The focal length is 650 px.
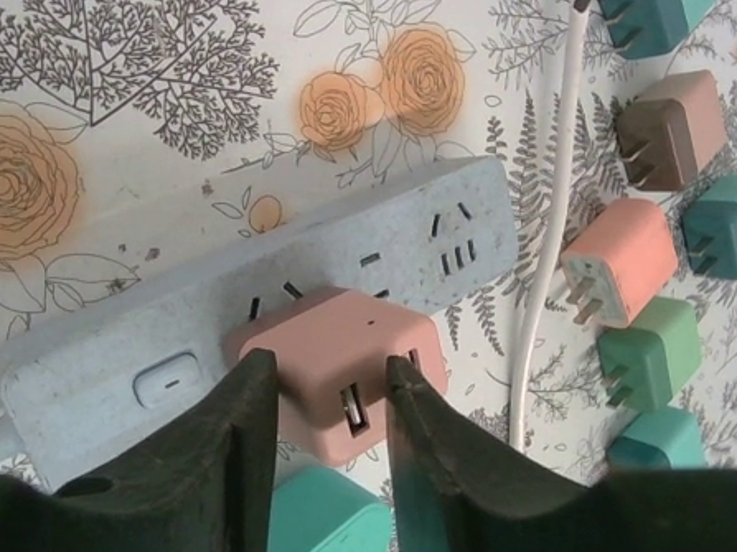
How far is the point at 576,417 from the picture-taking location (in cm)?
32.3

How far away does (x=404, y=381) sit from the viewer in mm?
121

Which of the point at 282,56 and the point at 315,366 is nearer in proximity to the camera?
the point at 315,366

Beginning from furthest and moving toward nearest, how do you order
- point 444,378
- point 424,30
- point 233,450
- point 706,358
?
point 706,358
point 424,30
point 444,378
point 233,450

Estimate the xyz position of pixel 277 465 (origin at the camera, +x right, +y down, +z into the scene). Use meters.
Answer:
(-0.032, 0.067, 0.224)

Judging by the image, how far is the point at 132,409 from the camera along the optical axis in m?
0.164

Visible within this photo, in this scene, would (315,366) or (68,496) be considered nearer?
(68,496)

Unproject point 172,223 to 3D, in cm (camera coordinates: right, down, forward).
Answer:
(-5.9, -1.6, 19.1)

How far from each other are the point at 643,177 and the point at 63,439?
0.267 m

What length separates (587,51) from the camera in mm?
291

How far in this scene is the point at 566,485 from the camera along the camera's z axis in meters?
0.075

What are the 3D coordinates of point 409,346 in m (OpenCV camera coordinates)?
(0.010, 0.017, 0.154)

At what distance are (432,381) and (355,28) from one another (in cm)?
12.7

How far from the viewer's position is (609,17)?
0.954 ft

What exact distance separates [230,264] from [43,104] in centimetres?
6.5

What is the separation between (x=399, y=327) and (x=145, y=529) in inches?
4.29

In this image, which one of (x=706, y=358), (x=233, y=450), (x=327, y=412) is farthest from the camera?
(x=706, y=358)

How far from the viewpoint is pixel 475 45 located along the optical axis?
25.3 centimetres

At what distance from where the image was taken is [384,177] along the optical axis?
0.236m

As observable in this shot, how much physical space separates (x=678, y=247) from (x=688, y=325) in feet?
0.174

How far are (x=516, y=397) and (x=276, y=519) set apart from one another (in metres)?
0.131

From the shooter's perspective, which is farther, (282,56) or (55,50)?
(282,56)

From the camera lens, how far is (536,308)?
28.0cm
